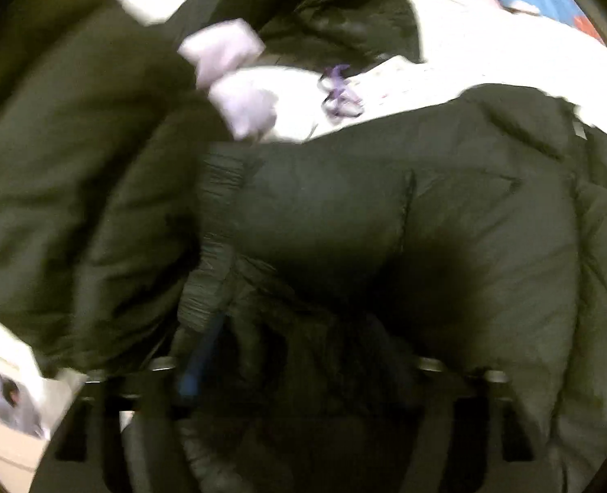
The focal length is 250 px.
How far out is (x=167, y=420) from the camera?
0.048 metres

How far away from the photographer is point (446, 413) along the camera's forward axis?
53 mm

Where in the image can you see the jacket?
[336,197]

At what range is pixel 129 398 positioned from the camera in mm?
55

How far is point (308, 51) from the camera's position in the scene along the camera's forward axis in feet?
0.876

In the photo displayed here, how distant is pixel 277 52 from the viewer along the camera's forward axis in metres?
0.288

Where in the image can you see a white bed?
[478,46]

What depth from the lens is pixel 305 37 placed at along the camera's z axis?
265mm
